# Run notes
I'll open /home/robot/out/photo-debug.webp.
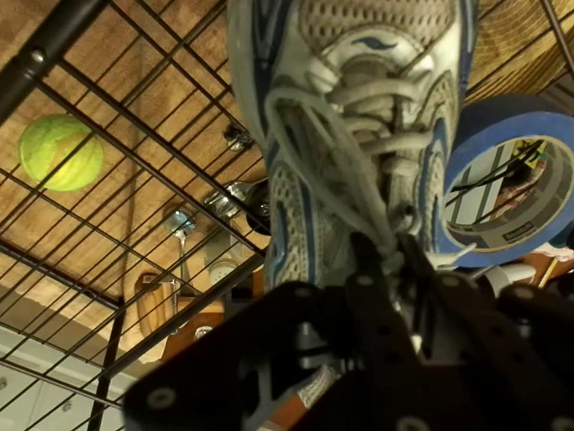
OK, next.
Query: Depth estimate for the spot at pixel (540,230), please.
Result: 271 mm
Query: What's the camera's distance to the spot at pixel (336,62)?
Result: 157 mm
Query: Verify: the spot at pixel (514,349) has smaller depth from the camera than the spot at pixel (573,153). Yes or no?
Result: yes
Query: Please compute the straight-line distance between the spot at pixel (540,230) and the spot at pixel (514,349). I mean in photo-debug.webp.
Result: 214 mm
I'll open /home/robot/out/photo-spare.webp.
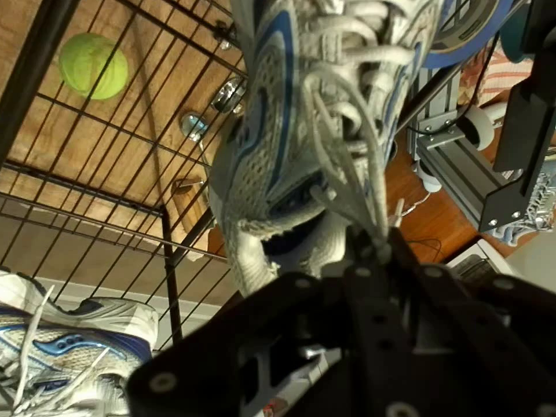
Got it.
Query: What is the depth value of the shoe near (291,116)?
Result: 166 mm
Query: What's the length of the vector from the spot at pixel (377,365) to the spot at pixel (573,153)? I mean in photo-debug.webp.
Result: 216 mm
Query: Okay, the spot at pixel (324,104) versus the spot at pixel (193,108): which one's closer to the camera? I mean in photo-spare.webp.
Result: the spot at pixel (324,104)
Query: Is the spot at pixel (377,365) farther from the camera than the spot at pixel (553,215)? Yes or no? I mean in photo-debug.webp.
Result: no
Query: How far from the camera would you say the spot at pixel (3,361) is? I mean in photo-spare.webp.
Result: 374 mm
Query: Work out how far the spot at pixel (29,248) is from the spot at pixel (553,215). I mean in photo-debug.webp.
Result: 632 mm
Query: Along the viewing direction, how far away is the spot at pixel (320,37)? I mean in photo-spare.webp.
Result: 158 mm
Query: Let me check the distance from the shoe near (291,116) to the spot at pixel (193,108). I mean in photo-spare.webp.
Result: 541 mm
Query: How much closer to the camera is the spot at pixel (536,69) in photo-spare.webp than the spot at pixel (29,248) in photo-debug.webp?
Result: 156 mm
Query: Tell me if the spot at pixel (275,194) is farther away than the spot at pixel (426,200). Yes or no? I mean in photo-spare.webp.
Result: no
